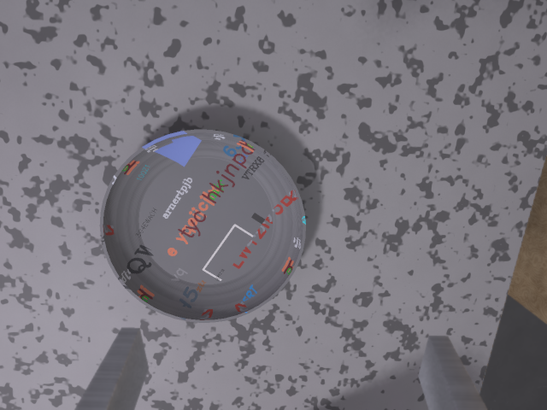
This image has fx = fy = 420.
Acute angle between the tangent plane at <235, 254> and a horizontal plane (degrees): 0
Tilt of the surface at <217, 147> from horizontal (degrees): 36
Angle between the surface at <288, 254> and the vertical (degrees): 44
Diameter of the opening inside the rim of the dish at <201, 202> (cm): 10.3
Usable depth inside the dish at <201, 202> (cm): 1.4
